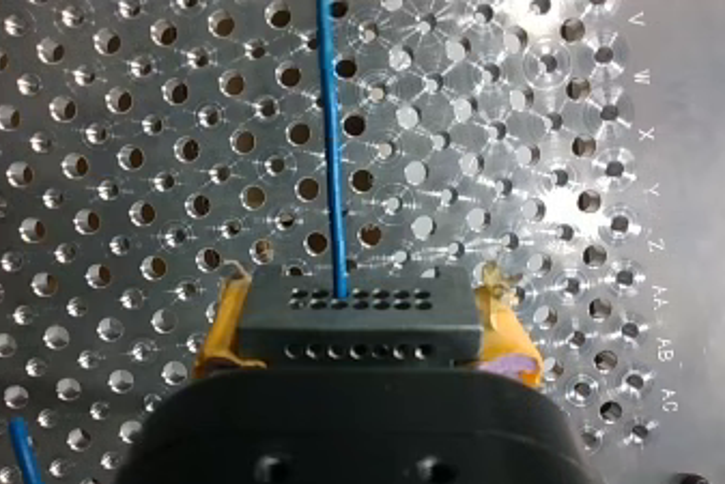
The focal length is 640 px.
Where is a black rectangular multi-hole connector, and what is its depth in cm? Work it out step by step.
Position in the image: (405, 321)
Opposite edges: (242, 317), (478, 317)
Apparent size = 478 - 242 = 236 px
Real size ~ 4.0 cm
Distance = focal length * real size / apparent size = 640 * 4.0 / 236 = 10.8 cm
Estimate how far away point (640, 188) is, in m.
0.23
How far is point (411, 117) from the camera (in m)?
0.23
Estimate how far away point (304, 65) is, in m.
0.23
